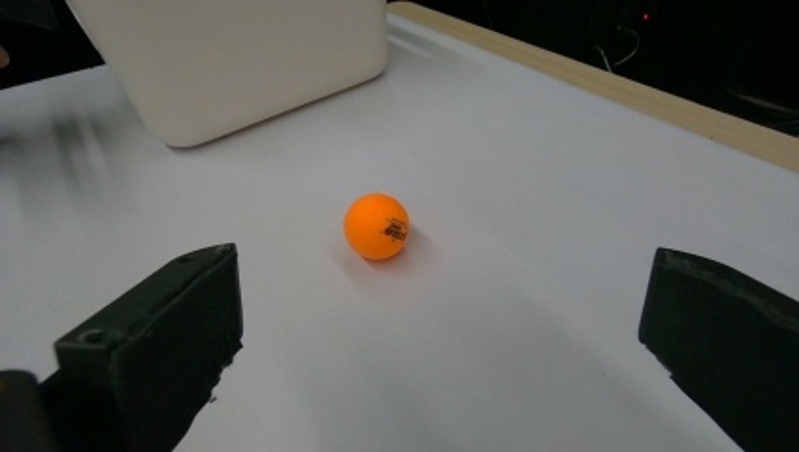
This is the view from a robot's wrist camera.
<question>How wide do my fingers need to spread to hold the ball at (377, 226)? (in centimeters) Answer in JSON.</question>
<answer>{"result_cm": 3.9}</answer>
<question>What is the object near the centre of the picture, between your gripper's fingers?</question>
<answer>It is an orange ball with dark printing on it, like a table tennis ball.</answer>
<question>Can you measure the bin at (234, 57) to the ball at (377, 226)? (in centimeters) Answer in JSON.</question>
<answer>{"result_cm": 20.6}</answer>
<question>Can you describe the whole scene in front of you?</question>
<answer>An orange ball with dark printing rests on a white surface, between the two dark fingers of my gripper. Behind it, towards the upper left, is the lower part of an off-white container with rounded corners. A light wood-coloured edge runs along the far right side of the surface, with a dark area beyond it containing a small red light.</answer>
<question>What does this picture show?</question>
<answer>It shows an orange ball on a white surface between two dark gripper fingers, with an off-white container behind it.</answer>
